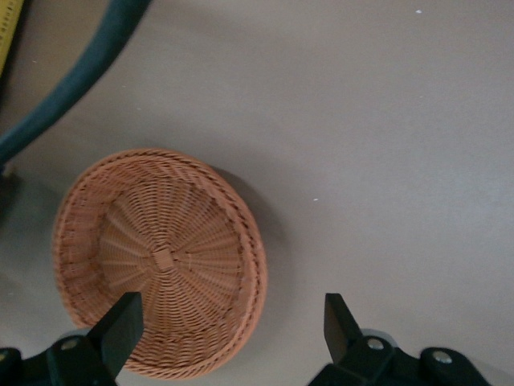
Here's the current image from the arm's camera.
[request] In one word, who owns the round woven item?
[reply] Unknown
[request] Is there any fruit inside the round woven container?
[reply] No, it's empty.
[request] The basket near (161, 257): left or right of the hand?
[reply] Left.
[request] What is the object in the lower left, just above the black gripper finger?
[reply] A round wicker basket
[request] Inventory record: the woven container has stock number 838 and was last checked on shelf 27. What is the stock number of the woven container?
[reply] 838
